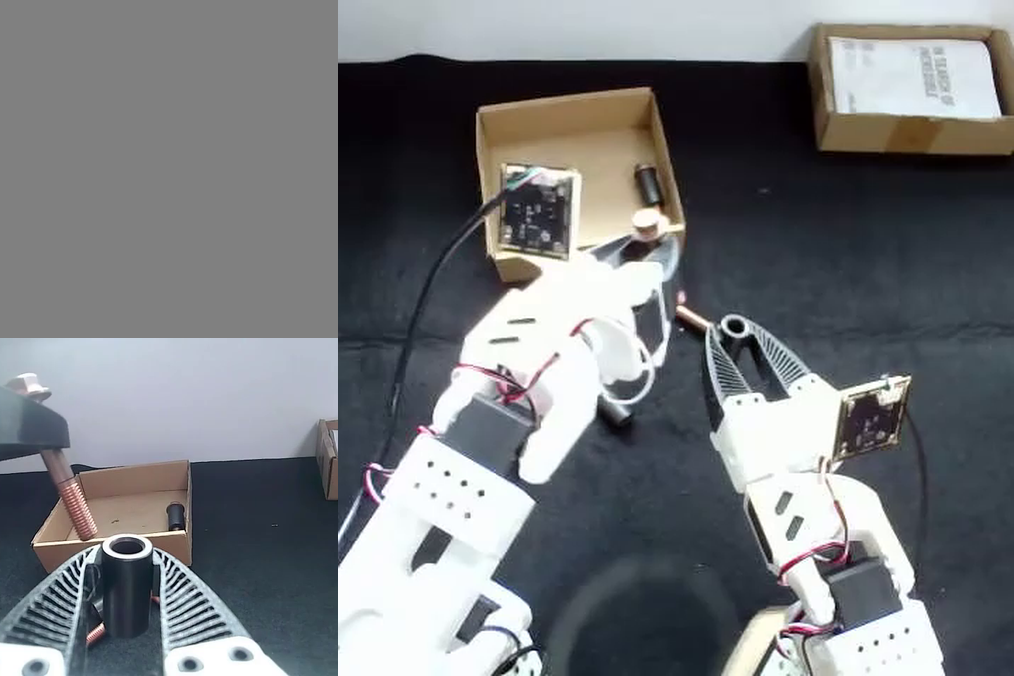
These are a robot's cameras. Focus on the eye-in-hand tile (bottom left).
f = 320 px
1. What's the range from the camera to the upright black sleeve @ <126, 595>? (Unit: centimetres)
12.1
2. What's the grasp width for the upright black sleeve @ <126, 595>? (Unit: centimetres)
1.9
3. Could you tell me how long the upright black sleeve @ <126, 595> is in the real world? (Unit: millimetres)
41
